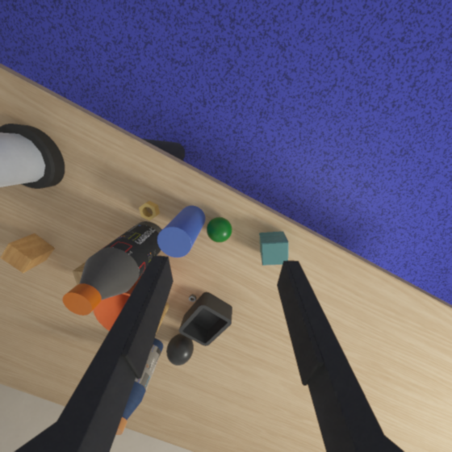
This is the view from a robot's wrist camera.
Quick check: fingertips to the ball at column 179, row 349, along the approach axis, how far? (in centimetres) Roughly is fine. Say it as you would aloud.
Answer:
eleven centimetres
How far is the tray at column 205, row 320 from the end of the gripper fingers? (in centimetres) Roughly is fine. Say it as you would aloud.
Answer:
thirty-five centimetres
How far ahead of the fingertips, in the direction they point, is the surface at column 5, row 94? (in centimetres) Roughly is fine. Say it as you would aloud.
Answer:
twenty-four centimetres
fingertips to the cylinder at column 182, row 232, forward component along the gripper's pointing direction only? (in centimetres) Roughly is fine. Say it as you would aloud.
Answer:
eleven centimetres
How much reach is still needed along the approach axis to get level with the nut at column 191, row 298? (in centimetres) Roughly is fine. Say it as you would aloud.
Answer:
seventeen centimetres
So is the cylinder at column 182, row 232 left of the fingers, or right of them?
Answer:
left
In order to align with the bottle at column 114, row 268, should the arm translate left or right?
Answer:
left
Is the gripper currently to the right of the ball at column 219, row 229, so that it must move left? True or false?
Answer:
true
